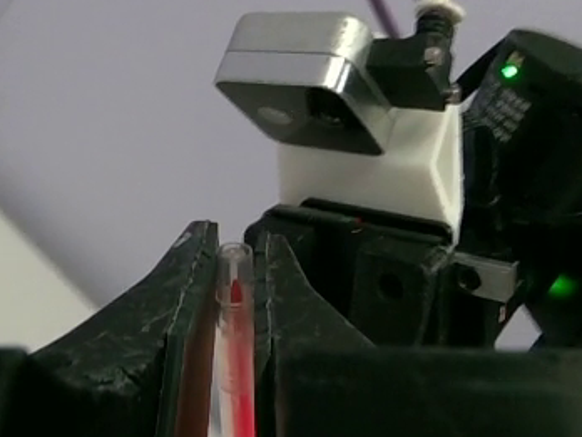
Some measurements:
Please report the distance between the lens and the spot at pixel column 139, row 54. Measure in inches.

31.4

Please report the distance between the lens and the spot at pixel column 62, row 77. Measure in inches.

32.9

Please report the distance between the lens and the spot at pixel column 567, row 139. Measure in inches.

9.0

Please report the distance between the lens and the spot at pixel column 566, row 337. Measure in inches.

11.3

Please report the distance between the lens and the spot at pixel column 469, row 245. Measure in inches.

9.6

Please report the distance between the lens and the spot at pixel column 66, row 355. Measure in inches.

3.0

